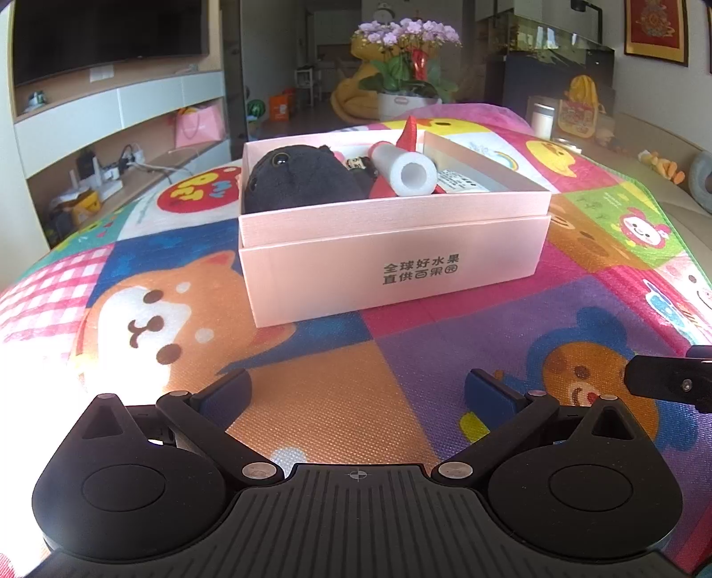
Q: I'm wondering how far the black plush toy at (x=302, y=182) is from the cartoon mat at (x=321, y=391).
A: 11.5 centimetres.
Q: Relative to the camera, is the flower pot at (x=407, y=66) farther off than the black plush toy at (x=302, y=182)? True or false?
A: True.
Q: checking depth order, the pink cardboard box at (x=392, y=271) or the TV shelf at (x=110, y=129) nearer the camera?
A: The pink cardboard box.
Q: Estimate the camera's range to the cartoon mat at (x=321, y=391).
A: 15.5 centimetres.
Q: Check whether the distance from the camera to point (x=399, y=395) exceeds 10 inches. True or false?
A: False.
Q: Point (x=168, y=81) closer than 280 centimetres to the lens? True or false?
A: True.
